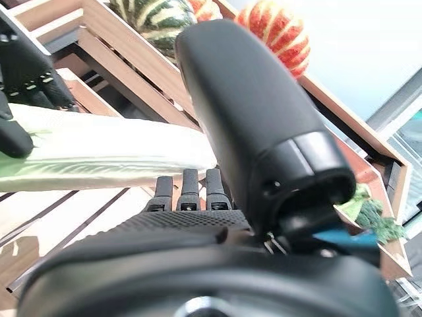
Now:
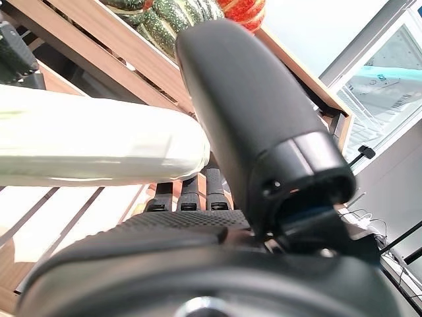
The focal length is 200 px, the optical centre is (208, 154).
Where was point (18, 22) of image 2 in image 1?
[90, 67]
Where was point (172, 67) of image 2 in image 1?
hidden
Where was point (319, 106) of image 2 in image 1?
[368, 153]
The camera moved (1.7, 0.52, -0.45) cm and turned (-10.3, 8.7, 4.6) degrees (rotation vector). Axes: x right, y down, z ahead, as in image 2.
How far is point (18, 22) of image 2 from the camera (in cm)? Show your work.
In image 1: (90, 67)
Lens distortion: small
Corrected for the turn = (90, 67) rotated by (10.3, -8.7, -4.6) degrees = (18, 19)
Disparity in y = 19 - 22 = -3 px, too small to triangulate
Estimated depth: about 44.2 cm
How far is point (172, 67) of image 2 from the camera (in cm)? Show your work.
In image 1: hidden, so can't triangulate
Estimated depth: about 40.0 cm
